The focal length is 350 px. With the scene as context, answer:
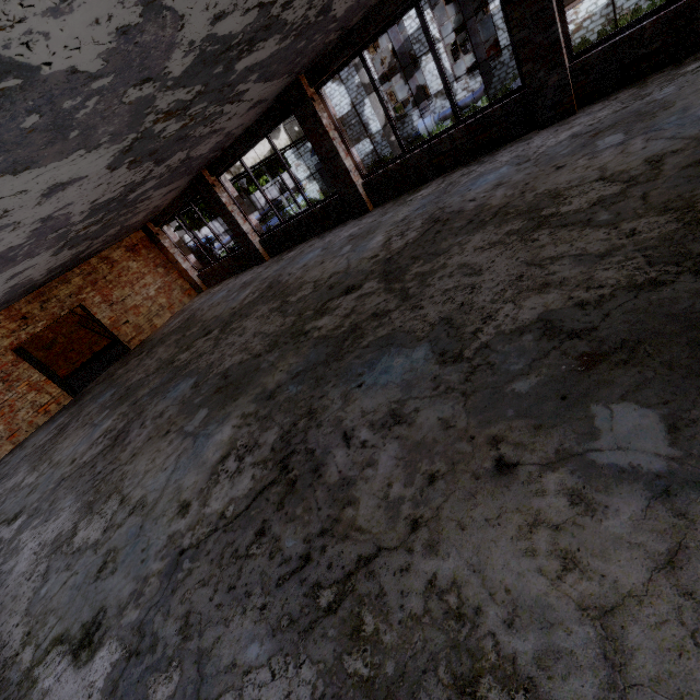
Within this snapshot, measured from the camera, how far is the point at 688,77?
15.1 feet

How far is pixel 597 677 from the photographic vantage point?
1156mm

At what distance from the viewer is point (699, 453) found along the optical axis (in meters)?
1.47

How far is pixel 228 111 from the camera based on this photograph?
257 inches

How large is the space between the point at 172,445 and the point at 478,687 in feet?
13.6

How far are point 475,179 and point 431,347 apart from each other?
4.59 metres

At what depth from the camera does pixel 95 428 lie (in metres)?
7.10

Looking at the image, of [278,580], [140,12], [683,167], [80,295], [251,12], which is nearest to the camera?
[278,580]

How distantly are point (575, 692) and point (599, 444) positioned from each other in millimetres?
989

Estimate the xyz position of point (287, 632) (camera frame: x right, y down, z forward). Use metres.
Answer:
(-0.33, 1.47, 1.82)

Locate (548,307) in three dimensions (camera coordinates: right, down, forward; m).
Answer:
(1.50, -0.32, 2.65)

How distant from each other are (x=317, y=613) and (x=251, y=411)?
96.4 inches

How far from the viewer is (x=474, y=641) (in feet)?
4.58

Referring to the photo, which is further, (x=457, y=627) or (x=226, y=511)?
(x=226, y=511)

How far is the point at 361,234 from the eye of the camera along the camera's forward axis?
7621 mm

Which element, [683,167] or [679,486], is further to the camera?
[683,167]

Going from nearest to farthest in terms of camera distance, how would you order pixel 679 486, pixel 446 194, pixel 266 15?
1. pixel 679 486
2. pixel 266 15
3. pixel 446 194

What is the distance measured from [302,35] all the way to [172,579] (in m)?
7.09

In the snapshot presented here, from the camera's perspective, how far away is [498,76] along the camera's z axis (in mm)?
21141

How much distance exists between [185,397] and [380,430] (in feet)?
13.5

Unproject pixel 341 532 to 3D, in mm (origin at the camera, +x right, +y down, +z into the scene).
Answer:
(-49, 1099, 2111)

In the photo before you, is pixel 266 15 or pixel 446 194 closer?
pixel 266 15

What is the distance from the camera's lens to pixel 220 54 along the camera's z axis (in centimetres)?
414
